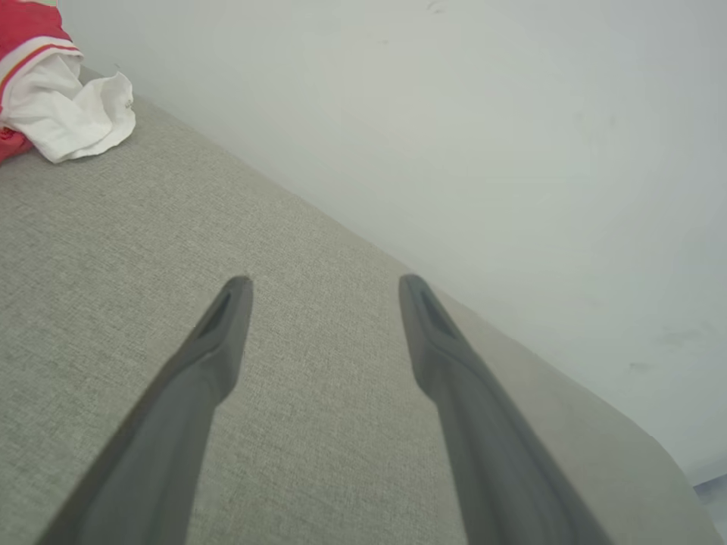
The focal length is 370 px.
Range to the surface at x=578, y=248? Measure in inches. 25.9
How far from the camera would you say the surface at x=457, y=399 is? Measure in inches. 2.8
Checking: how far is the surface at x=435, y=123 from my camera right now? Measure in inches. 22.2
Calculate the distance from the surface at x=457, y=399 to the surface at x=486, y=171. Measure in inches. 23.1
